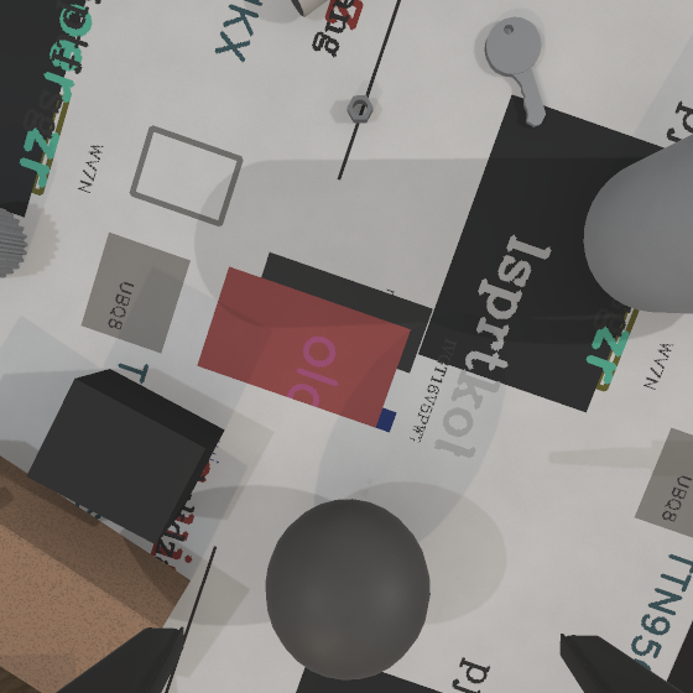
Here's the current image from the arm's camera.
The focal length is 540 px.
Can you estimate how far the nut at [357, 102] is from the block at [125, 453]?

about 173 millimetres

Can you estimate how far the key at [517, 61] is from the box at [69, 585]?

about 279 millimetres

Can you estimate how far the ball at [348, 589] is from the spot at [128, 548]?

about 115 millimetres

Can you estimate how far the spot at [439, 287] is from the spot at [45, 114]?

about 187 millimetres

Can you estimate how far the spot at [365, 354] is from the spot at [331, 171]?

about 81 millimetres

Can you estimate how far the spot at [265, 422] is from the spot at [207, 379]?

about 33 millimetres

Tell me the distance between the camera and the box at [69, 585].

about 211 millimetres

